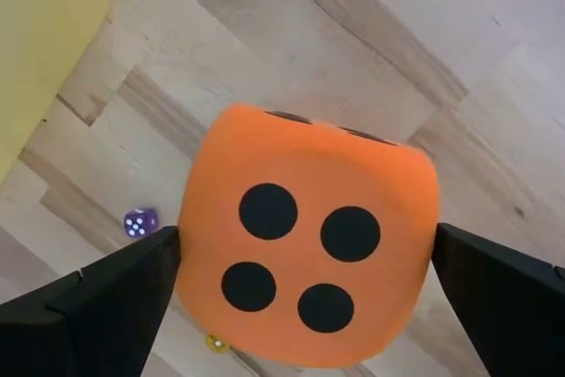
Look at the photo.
Query: Please estimate the fingertips' distance from the tiny purple die at 140,219.
Result: About 11.1 cm straight-line.
Query: Please estimate the fingertips' distance from the orange-red die at 310,208.
Result: About 1.6 cm straight-line.
